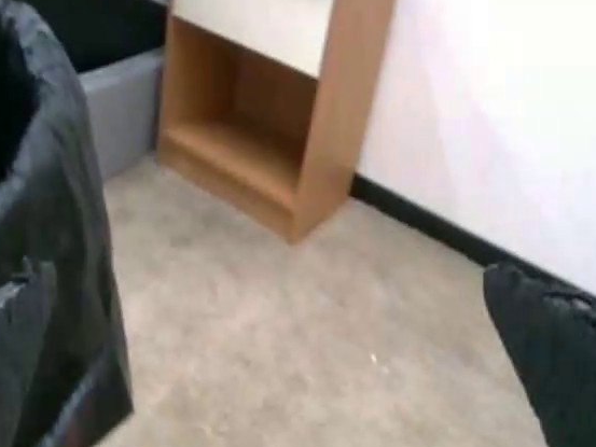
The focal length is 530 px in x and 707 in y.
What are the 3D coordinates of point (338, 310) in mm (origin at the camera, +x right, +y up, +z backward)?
(75, -128, -1031)

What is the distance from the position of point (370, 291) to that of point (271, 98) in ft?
1.84

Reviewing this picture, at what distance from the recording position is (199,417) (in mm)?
738

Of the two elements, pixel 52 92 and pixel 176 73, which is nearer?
pixel 52 92

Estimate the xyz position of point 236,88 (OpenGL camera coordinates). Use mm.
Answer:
(-179, 284, -1520)

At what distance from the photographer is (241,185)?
47.62 inches

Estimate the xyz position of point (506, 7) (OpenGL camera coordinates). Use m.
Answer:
(0.436, 0.343, -1.226)

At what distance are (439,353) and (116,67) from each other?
81.4 centimetres

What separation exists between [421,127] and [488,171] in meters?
0.17

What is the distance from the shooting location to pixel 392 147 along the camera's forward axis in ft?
4.55

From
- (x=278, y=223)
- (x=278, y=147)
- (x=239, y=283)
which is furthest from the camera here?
(x=278, y=147)

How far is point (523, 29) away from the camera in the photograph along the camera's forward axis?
1.22 meters

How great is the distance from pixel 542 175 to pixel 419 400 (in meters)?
0.57

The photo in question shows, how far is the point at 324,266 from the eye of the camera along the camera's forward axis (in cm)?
114.1

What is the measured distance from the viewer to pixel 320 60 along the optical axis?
41.91 inches

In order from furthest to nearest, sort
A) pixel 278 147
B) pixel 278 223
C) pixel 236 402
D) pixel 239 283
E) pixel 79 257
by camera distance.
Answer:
pixel 278 147 → pixel 278 223 → pixel 239 283 → pixel 236 402 → pixel 79 257

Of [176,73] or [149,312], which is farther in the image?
[176,73]

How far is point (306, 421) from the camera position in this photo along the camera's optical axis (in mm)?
791

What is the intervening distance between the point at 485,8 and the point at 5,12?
111.9cm

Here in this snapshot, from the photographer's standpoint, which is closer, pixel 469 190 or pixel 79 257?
pixel 79 257

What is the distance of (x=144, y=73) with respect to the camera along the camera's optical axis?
1219 mm

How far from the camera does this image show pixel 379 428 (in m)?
0.82

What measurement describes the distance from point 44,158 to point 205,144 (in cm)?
105.7
